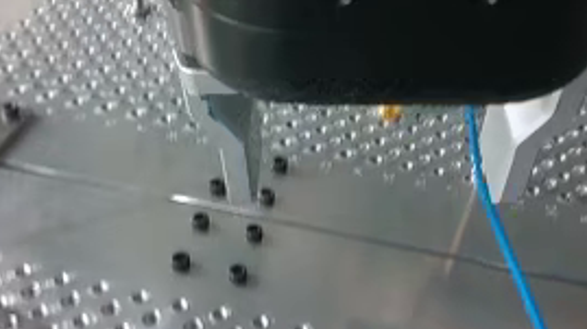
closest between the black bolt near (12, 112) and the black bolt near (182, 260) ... the black bolt near (182, 260)
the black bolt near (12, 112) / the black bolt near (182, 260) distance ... 163 mm
